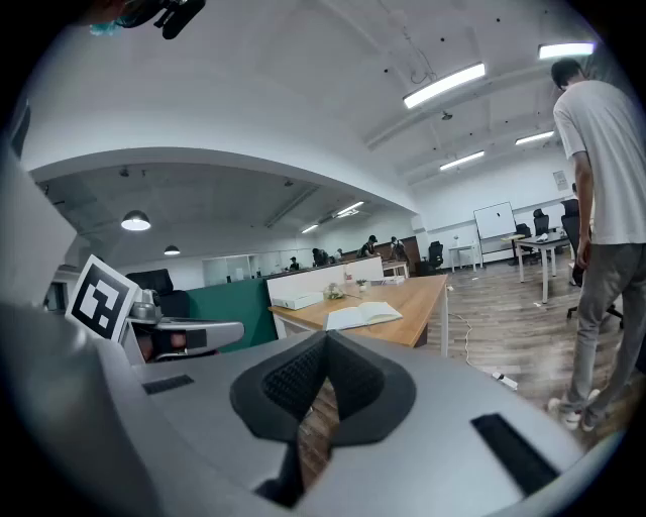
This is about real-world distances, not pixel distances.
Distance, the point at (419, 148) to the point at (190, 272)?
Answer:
7.71m
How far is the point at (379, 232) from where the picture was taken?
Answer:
5.76m
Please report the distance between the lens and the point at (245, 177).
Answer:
3.22m
